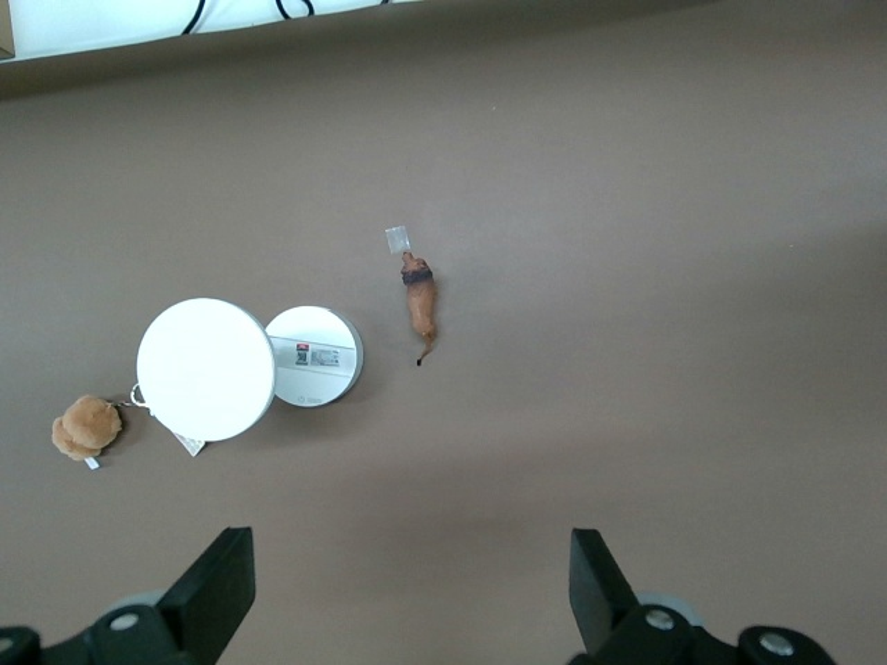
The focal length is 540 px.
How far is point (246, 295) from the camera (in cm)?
65.6
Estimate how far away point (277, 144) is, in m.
0.650
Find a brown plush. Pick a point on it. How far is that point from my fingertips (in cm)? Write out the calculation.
Where the fingertips would meet: at (414, 541), depth ≈ 16.4 cm
Brown plush: at (90, 423), depth ≈ 63.0 cm
Ahead = object depth - fingertip depth = 63.0 - 16.4 = 46.6 cm
Right of the fingertips ≈ -41.2 cm
Down from the fingertips ≈ 3.8 cm
Distance = √(ahead² + right² + down²) = √(46.6² + (-41.2)² + 3.8²) = 62.3 cm
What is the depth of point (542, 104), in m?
0.636
